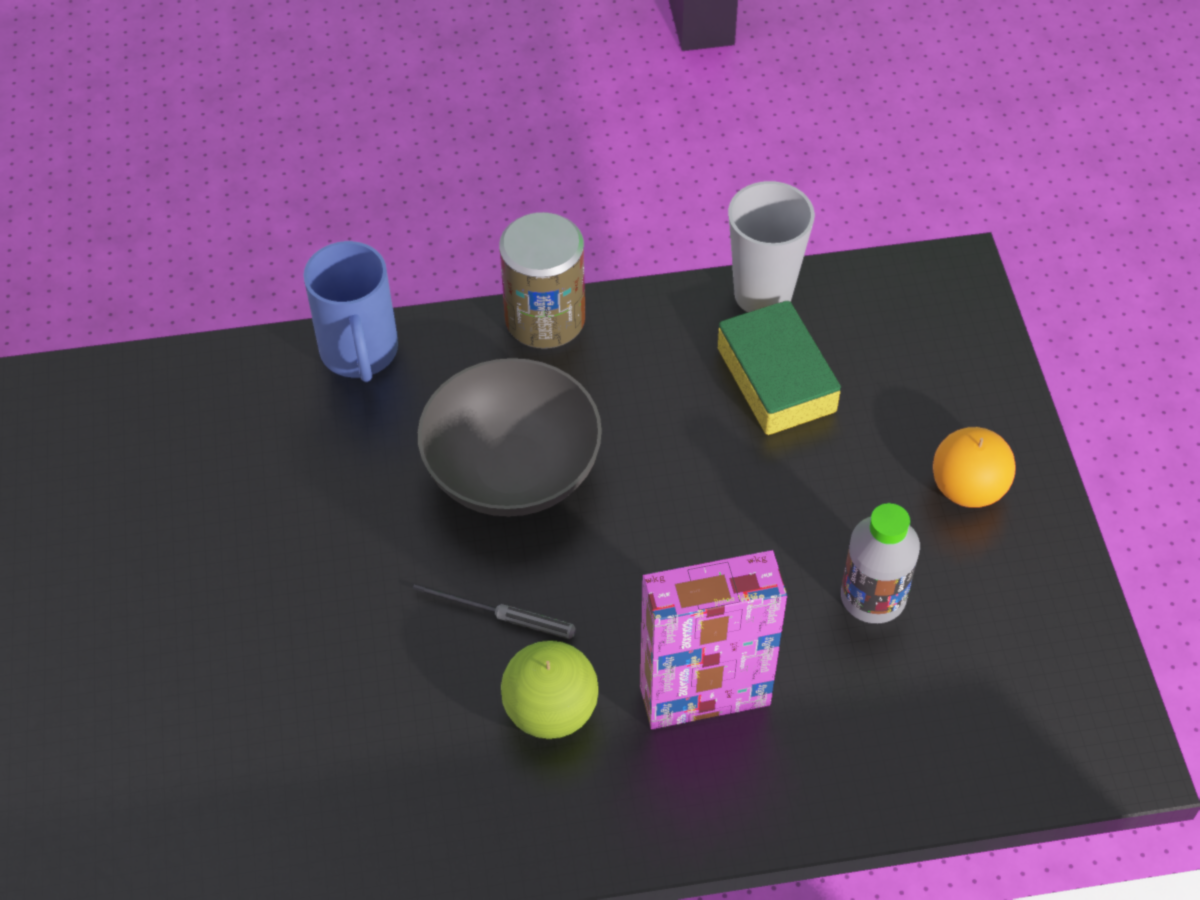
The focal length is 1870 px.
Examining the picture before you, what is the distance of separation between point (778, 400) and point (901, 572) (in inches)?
8.64

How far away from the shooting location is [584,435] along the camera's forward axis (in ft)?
5.317

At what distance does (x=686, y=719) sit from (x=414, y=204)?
138.2cm

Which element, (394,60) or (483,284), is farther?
(394,60)

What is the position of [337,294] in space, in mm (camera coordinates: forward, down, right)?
(1694, -141, -238)

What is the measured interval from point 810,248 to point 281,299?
748 millimetres

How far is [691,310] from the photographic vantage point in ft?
5.681

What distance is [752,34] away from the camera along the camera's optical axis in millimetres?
2896

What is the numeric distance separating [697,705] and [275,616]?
0.361m

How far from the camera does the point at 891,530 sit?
145.7cm

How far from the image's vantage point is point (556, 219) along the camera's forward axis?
1.650 m

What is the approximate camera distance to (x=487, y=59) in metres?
2.869

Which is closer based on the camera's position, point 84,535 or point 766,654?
point 766,654

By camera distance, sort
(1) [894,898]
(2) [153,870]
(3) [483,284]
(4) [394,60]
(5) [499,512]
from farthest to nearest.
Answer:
(4) [394,60] → (3) [483,284] → (1) [894,898] → (5) [499,512] → (2) [153,870]

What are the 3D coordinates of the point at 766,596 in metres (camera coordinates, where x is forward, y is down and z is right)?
(1.354, 0.106, 0.121)

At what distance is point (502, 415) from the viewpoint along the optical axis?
1.653 meters

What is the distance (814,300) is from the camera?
173.7cm
